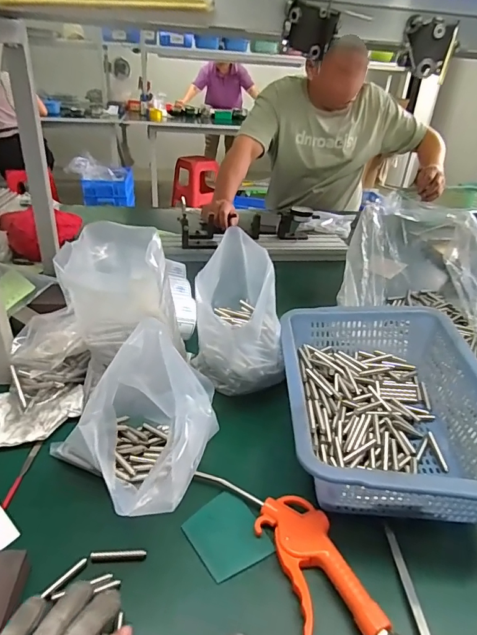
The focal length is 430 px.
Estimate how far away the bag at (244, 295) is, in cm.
53.8
